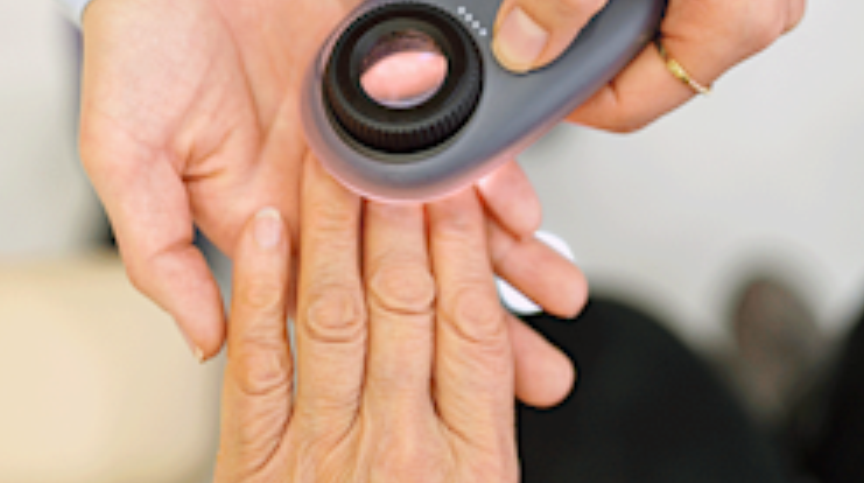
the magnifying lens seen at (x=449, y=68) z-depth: 30.9 cm
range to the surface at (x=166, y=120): 31.6 cm
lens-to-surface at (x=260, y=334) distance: 29.9 cm
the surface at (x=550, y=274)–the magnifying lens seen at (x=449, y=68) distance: 7.2 cm
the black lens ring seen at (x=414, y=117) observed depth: 30.1 cm
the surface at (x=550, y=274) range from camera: 34.1 cm
